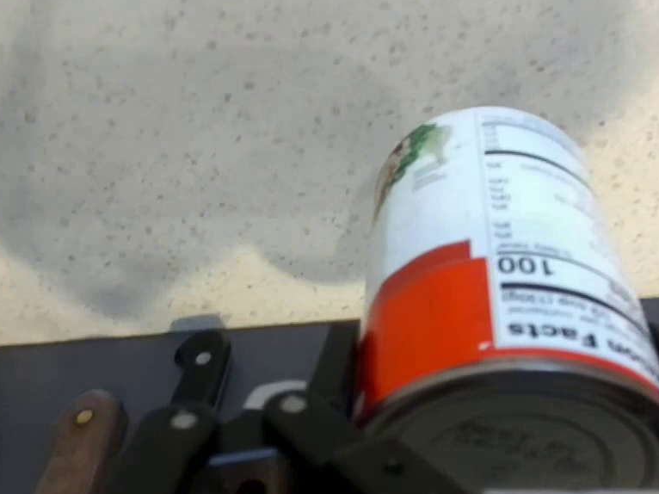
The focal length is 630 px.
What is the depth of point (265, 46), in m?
0.234
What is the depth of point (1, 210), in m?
0.288
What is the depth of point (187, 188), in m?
0.278
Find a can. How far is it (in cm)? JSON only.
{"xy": [514, 383], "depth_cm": 12.5}
